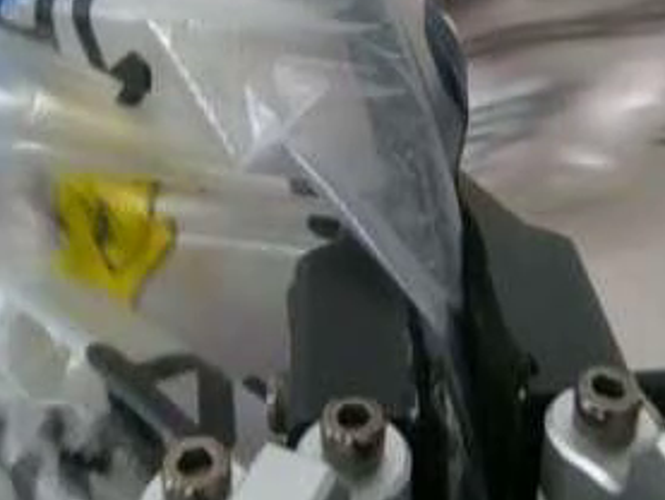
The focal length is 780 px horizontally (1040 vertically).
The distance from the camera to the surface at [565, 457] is 8.7 cm.
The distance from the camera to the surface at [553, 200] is 49.2 cm.
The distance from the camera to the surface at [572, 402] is 9.2 cm.
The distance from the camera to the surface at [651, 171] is 43.3 cm.
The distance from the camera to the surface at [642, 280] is 53.2 cm.
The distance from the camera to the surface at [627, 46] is 41.3 cm.
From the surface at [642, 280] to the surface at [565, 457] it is 48.2 cm.
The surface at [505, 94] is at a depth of 47.7 cm.
